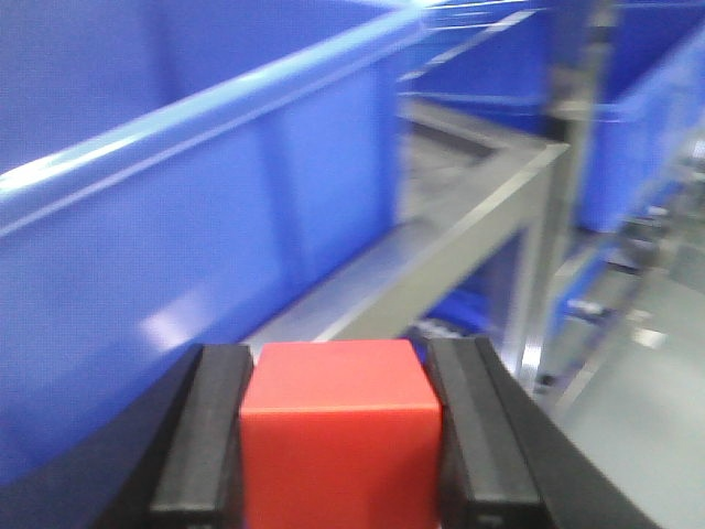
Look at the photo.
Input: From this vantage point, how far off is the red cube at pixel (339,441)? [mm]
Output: 90 millimeters
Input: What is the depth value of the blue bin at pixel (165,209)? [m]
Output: 0.266 meters
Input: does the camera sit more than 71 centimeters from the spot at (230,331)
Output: no
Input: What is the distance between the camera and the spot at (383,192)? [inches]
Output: 15.4 inches
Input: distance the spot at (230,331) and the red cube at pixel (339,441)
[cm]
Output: 25.1 centimeters
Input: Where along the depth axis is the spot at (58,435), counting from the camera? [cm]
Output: 27.4 centimeters
